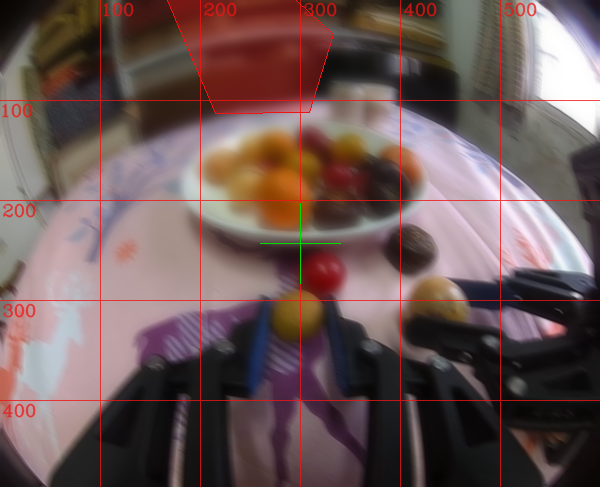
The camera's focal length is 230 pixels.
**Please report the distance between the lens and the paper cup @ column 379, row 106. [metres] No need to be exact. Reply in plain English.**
Roughly 0.35 m.

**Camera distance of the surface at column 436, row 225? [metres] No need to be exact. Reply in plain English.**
Its depth is about 0.19 m.

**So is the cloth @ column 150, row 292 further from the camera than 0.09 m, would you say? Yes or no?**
Yes

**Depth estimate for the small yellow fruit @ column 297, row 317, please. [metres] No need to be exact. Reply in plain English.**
0.11 m.

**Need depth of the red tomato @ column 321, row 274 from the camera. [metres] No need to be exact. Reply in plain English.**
It's about 0.14 m away.

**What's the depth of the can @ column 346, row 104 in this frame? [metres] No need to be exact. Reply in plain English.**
Roughly 0.34 m from the viewpoint.

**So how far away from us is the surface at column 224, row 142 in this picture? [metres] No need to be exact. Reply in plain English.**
The surface at column 224, row 142 sits about 0.28 m away.

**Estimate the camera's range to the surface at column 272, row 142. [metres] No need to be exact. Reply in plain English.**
About 0.22 m.

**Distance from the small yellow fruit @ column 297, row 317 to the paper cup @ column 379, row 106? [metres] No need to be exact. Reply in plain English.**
That's roughly 0.42 m.

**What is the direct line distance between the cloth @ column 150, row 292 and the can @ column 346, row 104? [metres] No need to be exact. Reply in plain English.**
Best guess: 0.40 m.

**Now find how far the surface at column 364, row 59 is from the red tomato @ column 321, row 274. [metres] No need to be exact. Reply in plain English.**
That's roughly 2.88 m.

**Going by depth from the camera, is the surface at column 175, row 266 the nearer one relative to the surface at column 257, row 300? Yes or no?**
No

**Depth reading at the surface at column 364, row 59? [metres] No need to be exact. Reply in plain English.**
Its depth is about 1.89 m.

